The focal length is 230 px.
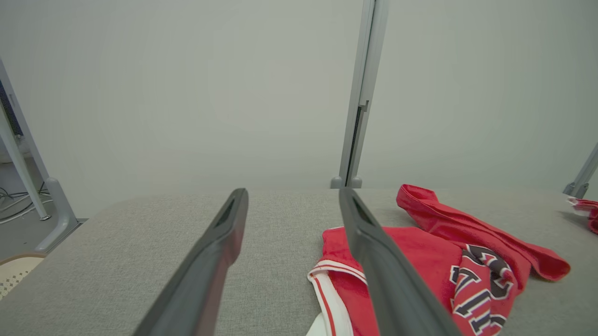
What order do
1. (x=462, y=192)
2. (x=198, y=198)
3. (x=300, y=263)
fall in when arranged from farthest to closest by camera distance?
(x=462, y=192) → (x=198, y=198) → (x=300, y=263)

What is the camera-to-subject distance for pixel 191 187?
0.787 meters

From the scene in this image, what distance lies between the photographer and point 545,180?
35.57 inches

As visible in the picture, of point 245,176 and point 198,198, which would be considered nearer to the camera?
point 198,198

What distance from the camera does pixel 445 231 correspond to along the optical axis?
30.8 cm

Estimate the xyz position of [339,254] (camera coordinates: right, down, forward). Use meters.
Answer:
(0.049, 0.091, 0.274)

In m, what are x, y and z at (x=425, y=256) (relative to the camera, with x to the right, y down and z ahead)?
(0.147, 0.092, 0.263)

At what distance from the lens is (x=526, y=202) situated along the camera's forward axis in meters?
0.466

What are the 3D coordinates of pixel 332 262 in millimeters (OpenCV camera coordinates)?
(39, 98, 266)

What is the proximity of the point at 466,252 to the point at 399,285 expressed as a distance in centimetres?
27.4

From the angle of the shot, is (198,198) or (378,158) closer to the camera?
(198,198)

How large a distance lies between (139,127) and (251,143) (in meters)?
0.335

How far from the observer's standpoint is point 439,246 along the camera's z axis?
0.272 m

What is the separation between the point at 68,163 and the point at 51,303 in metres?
0.688

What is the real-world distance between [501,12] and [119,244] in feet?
3.415

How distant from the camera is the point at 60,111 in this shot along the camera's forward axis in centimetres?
63.0

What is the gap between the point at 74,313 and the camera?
0.730ft

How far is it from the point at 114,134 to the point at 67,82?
17.2cm

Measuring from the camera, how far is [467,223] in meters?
0.294

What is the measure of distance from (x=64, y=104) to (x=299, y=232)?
782 millimetres

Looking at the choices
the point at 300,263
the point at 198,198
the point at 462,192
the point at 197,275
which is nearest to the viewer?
the point at 197,275

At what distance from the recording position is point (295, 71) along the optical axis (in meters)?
0.652
